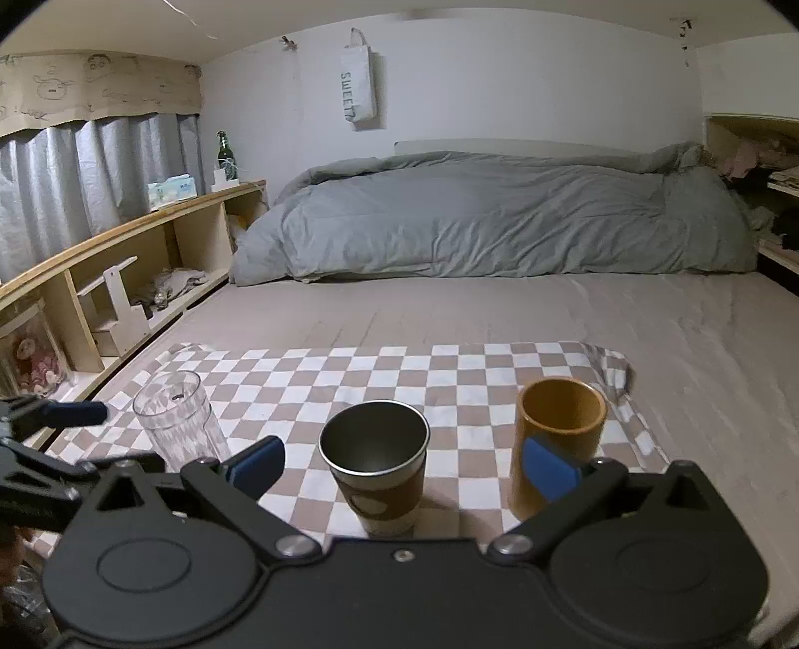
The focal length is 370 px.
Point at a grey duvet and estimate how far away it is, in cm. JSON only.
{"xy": [445, 212], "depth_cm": 109.0}
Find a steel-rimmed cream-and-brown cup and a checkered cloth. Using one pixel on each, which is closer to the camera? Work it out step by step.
Steel-rimmed cream-and-brown cup: at (373, 445), depth: about 30.3 cm
Checkered cloth: at (284, 393), depth: about 50.5 cm
Depths: 30.3 < 50.5
Closer to the camera: steel-rimmed cream-and-brown cup
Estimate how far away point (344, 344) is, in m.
0.795
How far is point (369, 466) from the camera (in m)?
0.302
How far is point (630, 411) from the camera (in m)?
0.485
